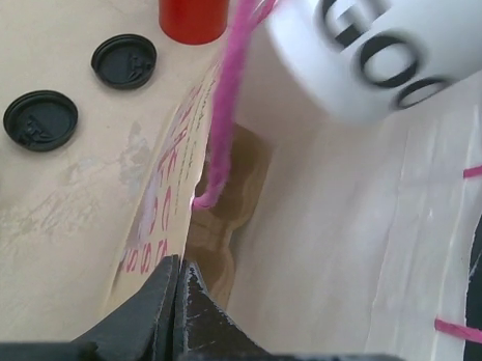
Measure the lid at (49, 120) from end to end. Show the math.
Actual size ≈ 9.1 cm
Opposite edges: (3, 120), (77, 120)
Apparent size = 77 − 3 = 74 px
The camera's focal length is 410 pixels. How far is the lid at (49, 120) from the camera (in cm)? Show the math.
Distance = focal length × actual size / apparent size = 410 × 9.1 / 74 = 50.4 cm
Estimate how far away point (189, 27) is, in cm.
57.7
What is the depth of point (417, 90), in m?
0.134
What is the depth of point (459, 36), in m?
0.115
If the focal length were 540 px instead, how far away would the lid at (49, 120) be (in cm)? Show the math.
Distance = focal length × actual size / apparent size = 540 × 9.1 / 74 = 66.4 cm
